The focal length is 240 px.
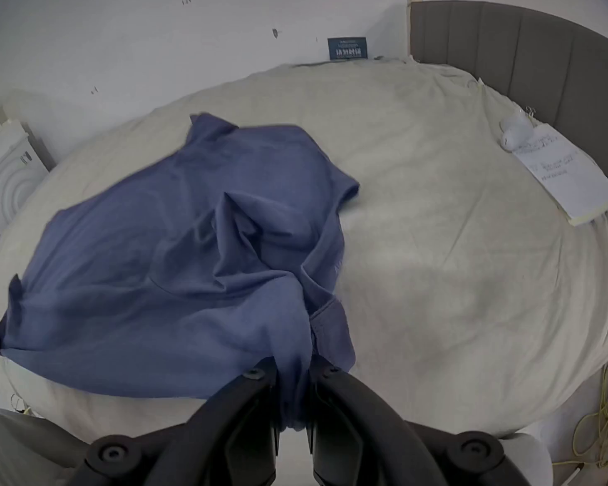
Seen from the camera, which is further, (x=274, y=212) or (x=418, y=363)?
(x=274, y=212)

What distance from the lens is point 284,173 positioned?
277 mm

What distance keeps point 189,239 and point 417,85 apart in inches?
23.18

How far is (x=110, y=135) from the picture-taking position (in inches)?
29.72

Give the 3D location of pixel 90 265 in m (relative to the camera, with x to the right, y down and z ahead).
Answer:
(-0.287, 0.026, 0.230)

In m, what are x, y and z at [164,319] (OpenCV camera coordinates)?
(-0.127, 0.069, 0.184)

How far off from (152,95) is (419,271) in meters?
1.343

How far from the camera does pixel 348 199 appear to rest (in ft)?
0.808

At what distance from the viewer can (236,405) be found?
0.062 metres

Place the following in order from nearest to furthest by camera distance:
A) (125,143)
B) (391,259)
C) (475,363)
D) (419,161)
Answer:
(475,363)
(391,259)
(419,161)
(125,143)

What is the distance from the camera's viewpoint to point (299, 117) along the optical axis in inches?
15.34

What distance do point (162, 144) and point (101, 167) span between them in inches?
9.24

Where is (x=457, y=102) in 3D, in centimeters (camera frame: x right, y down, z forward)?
(32.2, -29.8, 37.6)

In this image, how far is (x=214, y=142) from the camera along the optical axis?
345 millimetres

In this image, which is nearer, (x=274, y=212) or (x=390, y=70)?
(x=274, y=212)

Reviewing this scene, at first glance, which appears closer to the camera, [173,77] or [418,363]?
[418,363]

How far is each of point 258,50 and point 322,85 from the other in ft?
2.001

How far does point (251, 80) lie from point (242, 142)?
2.004 feet

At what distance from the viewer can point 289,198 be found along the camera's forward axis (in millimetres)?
249

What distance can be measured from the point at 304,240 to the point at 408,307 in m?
0.102

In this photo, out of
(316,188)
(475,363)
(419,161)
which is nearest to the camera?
(475,363)

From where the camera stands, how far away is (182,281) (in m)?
0.204

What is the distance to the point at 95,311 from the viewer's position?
0.605 feet
